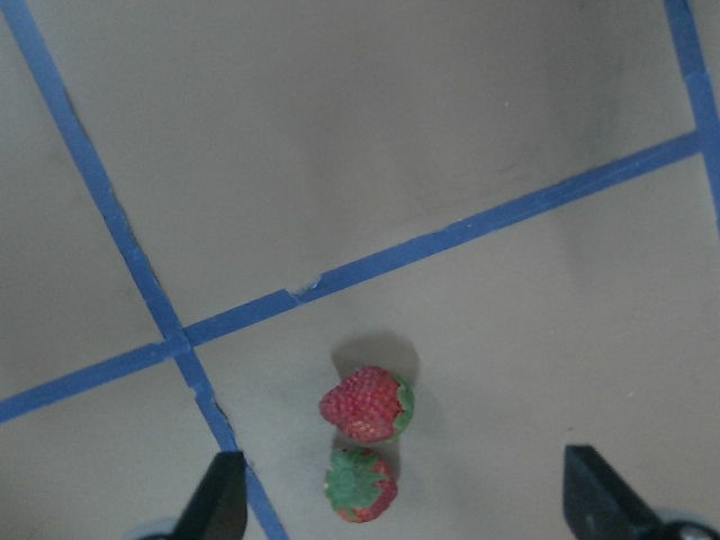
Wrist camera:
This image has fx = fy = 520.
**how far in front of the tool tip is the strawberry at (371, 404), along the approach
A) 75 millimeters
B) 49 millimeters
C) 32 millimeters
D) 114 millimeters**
B

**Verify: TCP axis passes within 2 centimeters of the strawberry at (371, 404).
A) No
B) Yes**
B

